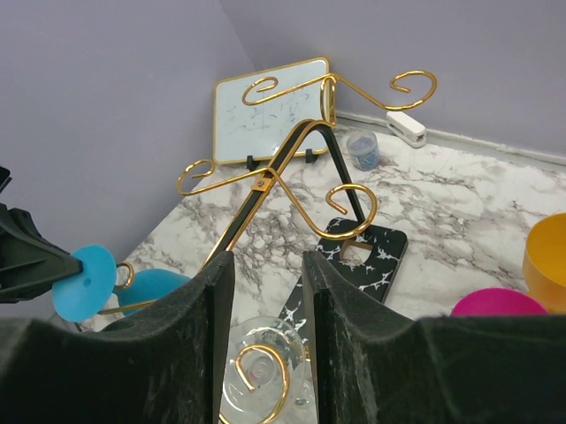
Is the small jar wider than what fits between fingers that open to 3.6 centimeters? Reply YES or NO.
YES.
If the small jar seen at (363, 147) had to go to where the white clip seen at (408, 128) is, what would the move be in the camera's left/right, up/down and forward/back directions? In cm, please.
8.8 centimeters right, then 3.9 centimeters up, then 0.5 centimeters forward.
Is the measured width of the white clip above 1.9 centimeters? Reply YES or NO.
YES.
